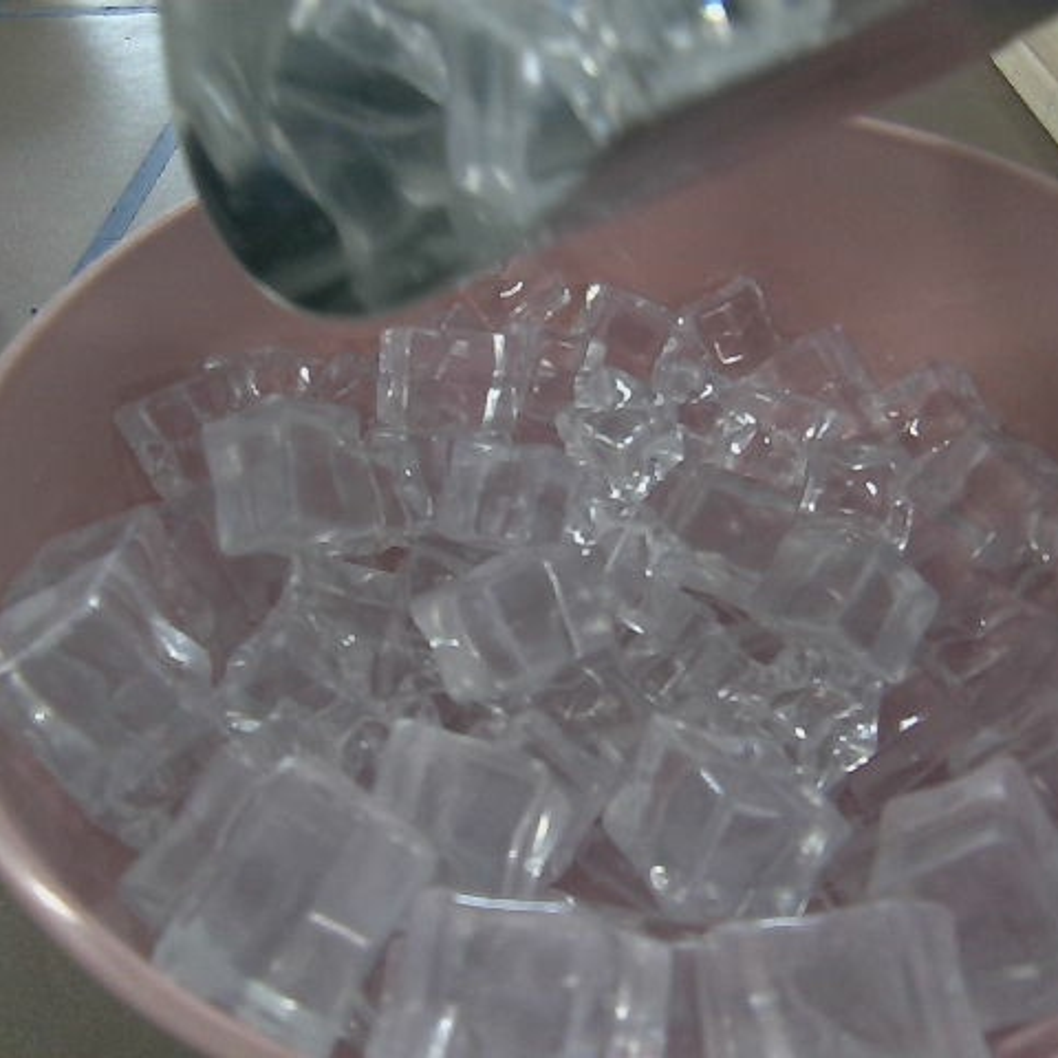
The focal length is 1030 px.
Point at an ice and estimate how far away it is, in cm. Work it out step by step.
Location: (858, 981)
Endpoints: (697, 978), (962, 978)
Apparent span = 962 - 697 = 265 px
Actual span ≈ 3.0 cm
Depth = focal length × actual span / apparent span = 1030 × 3.0 / 265 = 11.7 cm
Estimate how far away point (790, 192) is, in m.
0.22
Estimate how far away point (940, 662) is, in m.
0.18
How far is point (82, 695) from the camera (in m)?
0.14
